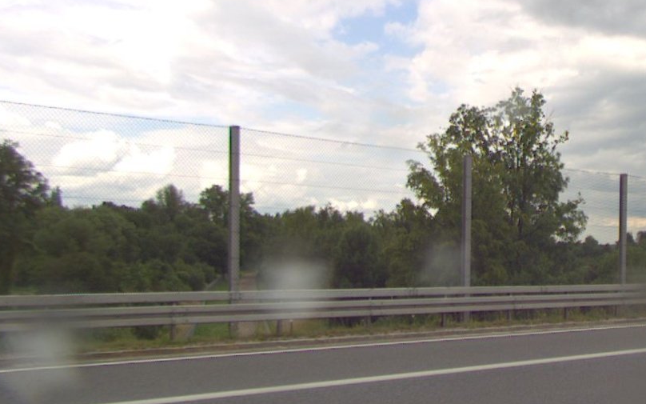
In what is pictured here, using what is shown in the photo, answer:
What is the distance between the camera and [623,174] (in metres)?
22.3

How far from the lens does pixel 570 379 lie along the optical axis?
9.42 meters

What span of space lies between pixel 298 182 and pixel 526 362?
732cm

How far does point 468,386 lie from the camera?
9.25 m

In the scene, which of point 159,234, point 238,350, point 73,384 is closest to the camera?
point 73,384

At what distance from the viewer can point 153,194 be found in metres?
15.6

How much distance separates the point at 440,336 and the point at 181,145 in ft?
19.9

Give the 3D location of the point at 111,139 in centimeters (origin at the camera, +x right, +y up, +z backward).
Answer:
(-364, 104, -1525)

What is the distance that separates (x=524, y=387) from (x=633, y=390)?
127cm

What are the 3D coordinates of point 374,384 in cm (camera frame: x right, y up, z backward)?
(62, -210, -950)

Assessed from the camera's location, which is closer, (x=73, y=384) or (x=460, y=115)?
(x=73, y=384)

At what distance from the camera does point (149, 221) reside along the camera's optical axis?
1552 centimetres

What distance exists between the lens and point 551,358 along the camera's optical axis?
11577 millimetres

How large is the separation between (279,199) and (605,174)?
32.8ft

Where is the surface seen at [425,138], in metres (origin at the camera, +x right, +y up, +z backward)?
(5.01, 2.99, -38.66)

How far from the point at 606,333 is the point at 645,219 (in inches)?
320

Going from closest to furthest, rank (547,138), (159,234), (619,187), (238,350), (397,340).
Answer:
1. (238,350)
2. (397,340)
3. (159,234)
4. (619,187)
5. (547,138)

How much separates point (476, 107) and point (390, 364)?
1264 inches

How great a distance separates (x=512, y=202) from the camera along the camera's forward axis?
4347 centimetres

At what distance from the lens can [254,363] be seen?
11548mm

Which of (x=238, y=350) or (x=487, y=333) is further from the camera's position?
(x=487, y=333)

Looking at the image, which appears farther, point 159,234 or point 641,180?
point 641,180

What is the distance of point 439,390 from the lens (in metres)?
8.90
